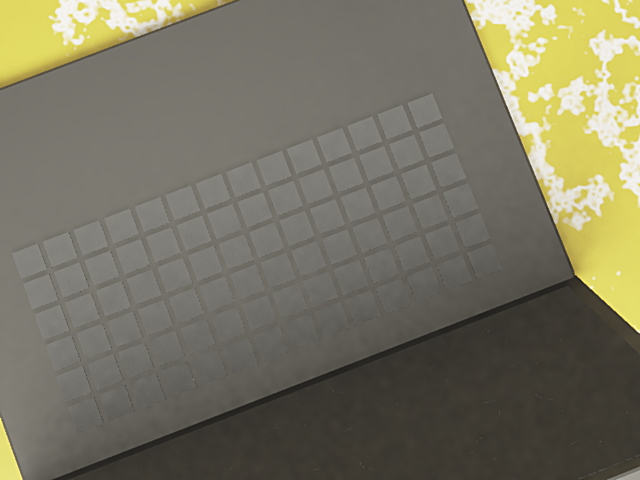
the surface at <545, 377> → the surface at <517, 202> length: 14 cm
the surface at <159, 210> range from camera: 74 cm
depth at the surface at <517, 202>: 74 cm
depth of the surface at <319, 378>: 73 cm
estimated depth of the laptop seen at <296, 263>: 74 cm
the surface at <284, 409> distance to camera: 71 cm
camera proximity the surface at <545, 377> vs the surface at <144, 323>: the surface at <545, 377>
